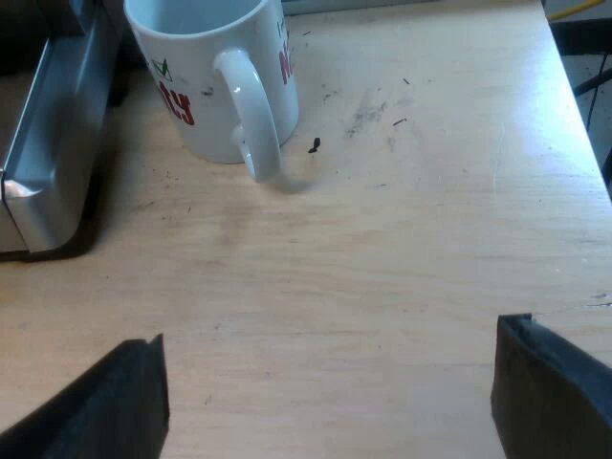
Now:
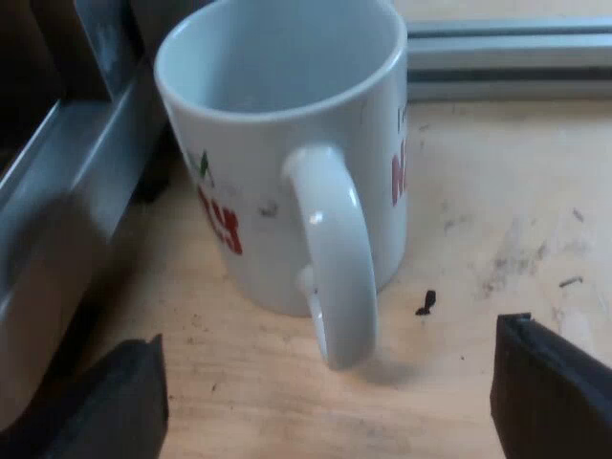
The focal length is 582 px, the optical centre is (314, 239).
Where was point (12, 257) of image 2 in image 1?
[52, 139]
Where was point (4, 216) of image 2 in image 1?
[38, 116]
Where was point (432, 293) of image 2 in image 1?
[318, 139]
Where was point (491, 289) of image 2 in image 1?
[353, 132]
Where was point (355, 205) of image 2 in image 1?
[258, 81]
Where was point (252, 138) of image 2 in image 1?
[194, 47]
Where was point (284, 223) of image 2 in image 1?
[218, 98]
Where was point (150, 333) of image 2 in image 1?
[140, 185]
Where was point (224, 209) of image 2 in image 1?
[179, 95]
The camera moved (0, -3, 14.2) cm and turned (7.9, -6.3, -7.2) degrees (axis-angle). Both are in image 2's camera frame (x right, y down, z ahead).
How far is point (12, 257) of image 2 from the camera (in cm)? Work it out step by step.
In image 1: (52, 139)
Lens distortion: small
Without the rotation = (52, 139) rotated by (-7.9, 6.3, 7.2) degrees = (138, 196)
Shift in x = 138 - 12 = 126 px
Pixels from centre = 138 - 314 = -176 px
Depth = (focal length * move right - pixels from centre * move ahead) / shift = (582 * 0 - (-176) * 14.2) / 126 = (0 - (-2499.2)) / 126 = 2499.2 / 126 = 19.8 cm
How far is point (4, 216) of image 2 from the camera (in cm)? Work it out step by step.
In image 1: (38, 116)
Lens distortion: small
Without the rotation = (38, 116) rotated by (-7.9, 6.3, 7.2) degrees = (129, 174)
Shift in x = 129 - 4 = 125 px
Pixels from centre = 129 - 314 = -185 px
Depth = (focal length * move right - pixels from centre * move ahead) / shift = (582 * 0 - (-185) * 14.2) / 125 = (0 - (-2627)) / 125 = 2627 / 125 = 21.0 cm
